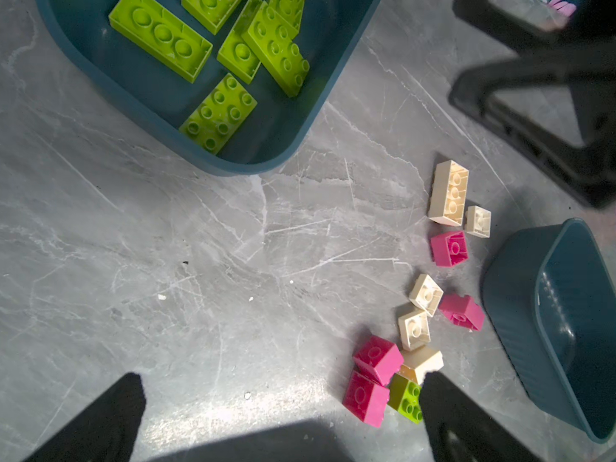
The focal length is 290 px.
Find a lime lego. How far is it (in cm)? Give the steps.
Position in the image: (406, 397)
Endpoints: (399, 413), (416, 383)
Span in pixels = sqrt((416 - 399)^2 + (413 - 383)^2) = 34 px
Physical span ≈ 3.1 cm
Depth = focal length * physical span / span in pixels = 290 * 3.1 / 34 = 26.4 cm
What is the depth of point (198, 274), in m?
0.225
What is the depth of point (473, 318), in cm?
31.1
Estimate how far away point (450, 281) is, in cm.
34.3
